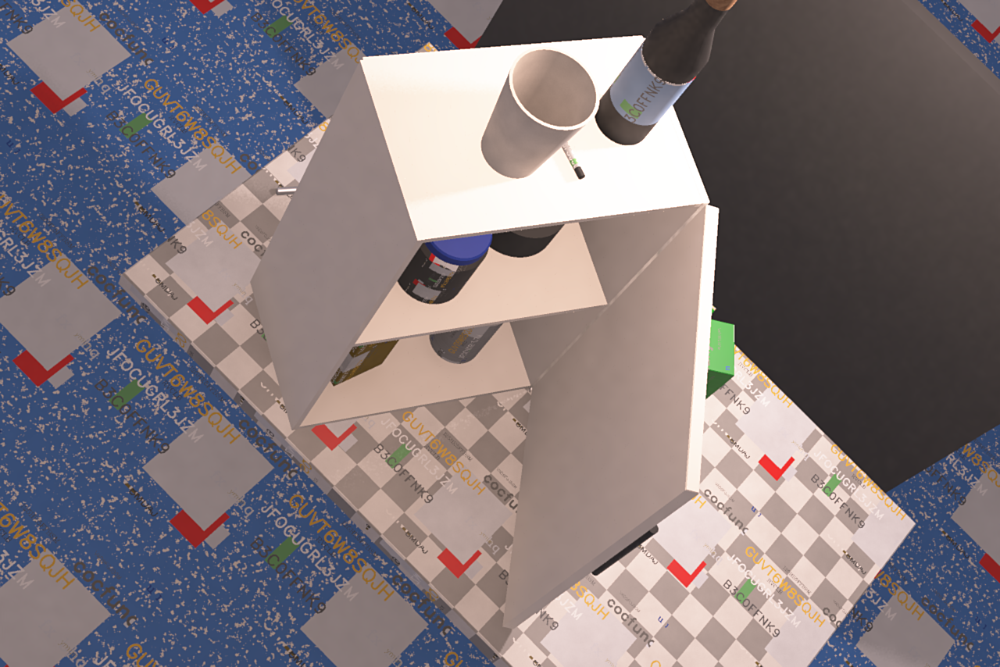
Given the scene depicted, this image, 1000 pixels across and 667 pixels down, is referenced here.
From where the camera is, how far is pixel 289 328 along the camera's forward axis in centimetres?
188.6

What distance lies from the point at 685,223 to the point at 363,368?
473 mm

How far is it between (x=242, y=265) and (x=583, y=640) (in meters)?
0.609

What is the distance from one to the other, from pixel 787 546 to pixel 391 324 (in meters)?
0.661

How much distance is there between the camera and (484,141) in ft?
5.166

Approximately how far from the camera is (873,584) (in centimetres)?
317.5

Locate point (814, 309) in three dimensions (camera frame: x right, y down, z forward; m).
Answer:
(0.462, -0.035, 2.422)

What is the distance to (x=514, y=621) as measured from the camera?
189.8 cm

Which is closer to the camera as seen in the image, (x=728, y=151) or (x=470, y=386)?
(x=470, y=386)

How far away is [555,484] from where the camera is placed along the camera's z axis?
187.6 cm

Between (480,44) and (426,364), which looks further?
(480,44)

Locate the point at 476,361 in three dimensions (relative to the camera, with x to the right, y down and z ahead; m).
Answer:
(-0.029, 0.034, 2.050)

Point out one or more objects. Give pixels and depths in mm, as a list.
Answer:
- cup (548, 99): 1572 mm

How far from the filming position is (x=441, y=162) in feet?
5.136

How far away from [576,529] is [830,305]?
0.785m

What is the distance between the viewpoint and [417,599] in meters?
2.837

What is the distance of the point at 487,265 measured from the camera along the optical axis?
5.986 ft

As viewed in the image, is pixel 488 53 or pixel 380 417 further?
pixel 380 417
